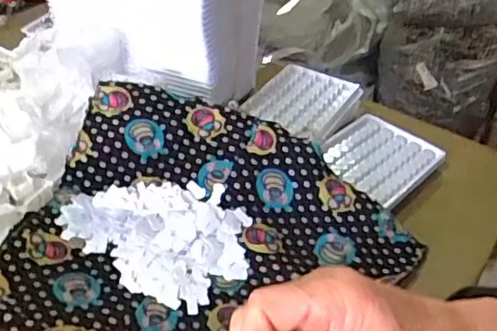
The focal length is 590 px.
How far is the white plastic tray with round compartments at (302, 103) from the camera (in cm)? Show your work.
Opposite edges: (260, 87), (349, 120)
Actual span ≈ 9.9 cm
Span in the image = √((349 − 260)² + (120 − 87)²) = 95 px
Depth = focal length × actual span ÷ span in the image = 590 × 9.9 ÷ 95 = 61.5 cm
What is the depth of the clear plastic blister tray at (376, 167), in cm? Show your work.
Opposite edges: (341, 129), (421, 183)
Actual span ≈ 9.4 cm
Span in the image = √((421 − 341)² + (183 − 129)²) = 97 px
Depth = focal length × actual span ÷ span in the image = 590 × 9.4 ÷ 97 = 57.2 cm
